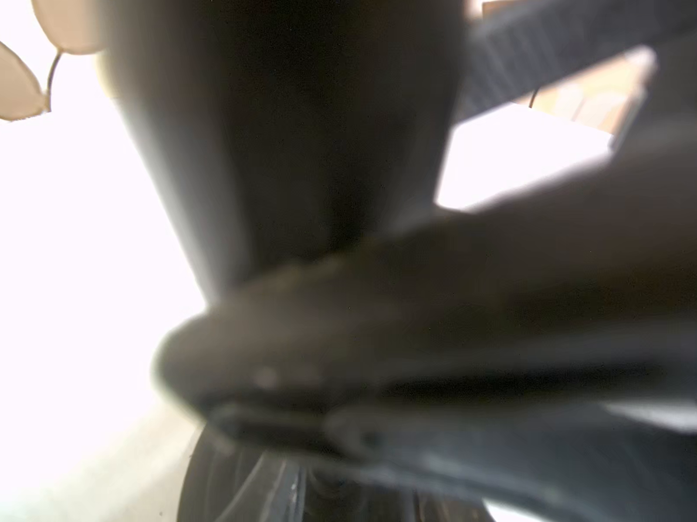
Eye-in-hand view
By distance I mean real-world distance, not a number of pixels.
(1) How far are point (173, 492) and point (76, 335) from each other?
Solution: Around 9.9 cm.
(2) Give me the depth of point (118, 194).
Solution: Around 23.9 cm.
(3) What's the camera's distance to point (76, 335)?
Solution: Around 16.0 cm.
